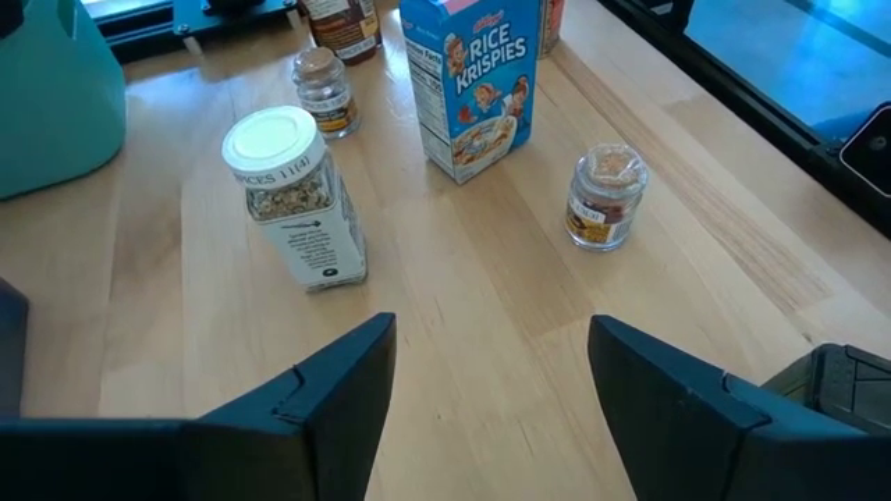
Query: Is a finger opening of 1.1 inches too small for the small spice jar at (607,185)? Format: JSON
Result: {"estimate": true}
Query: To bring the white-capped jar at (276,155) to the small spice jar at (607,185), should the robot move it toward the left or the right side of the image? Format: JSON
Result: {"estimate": "right"}
